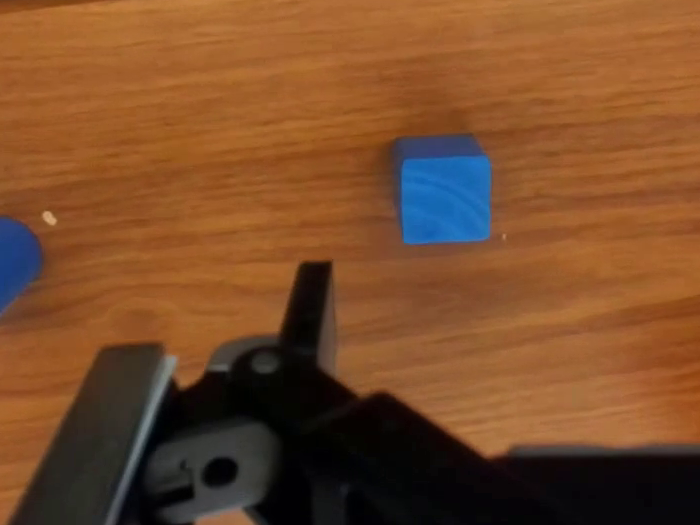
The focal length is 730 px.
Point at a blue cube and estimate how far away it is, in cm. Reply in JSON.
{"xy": [440, 161], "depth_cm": 22.7}
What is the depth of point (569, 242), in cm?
28.7
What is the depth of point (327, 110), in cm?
26.1
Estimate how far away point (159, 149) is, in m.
0.261
